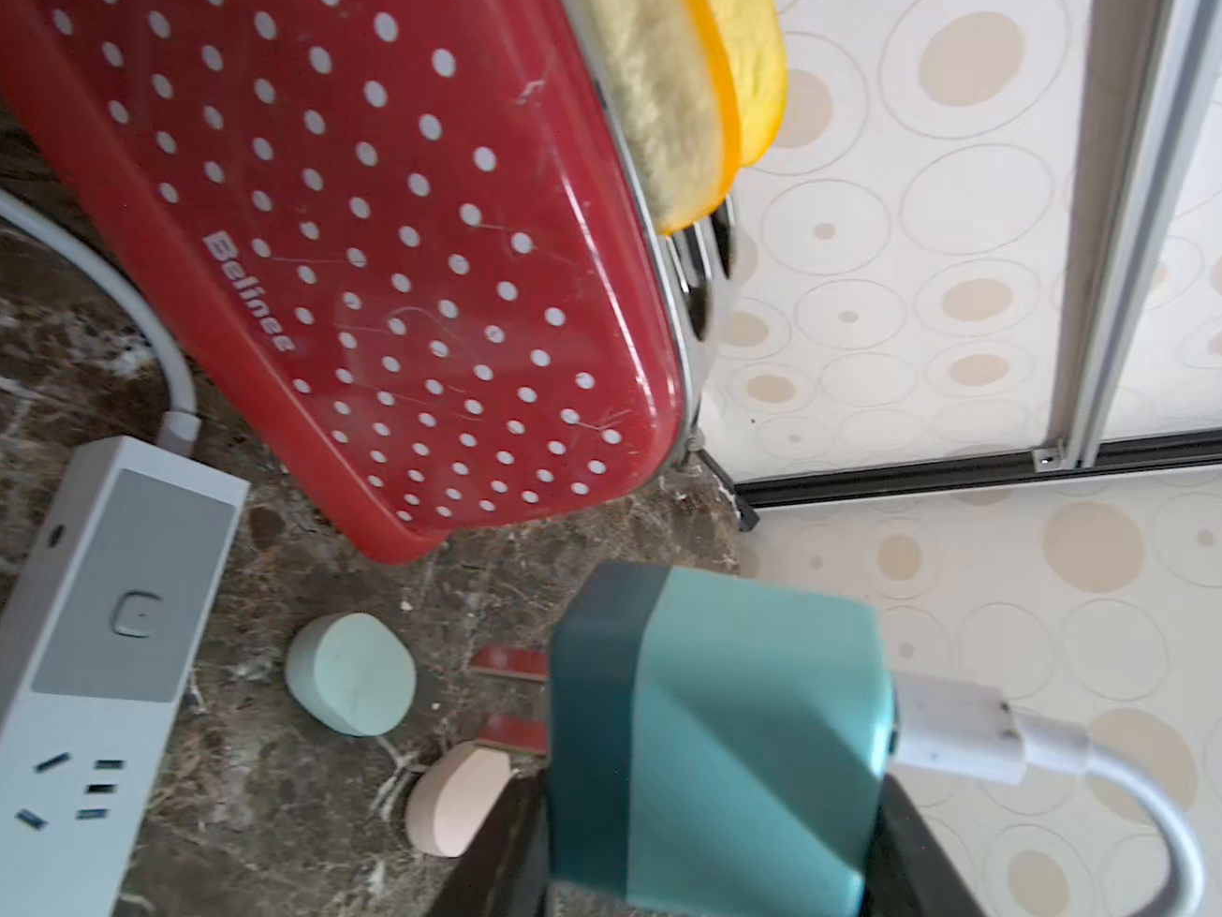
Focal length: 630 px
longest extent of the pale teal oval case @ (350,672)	61 mm
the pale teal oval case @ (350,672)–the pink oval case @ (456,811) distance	98 mm
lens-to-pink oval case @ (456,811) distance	325 mm
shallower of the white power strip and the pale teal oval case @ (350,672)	the white power strip
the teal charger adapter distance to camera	78 mm
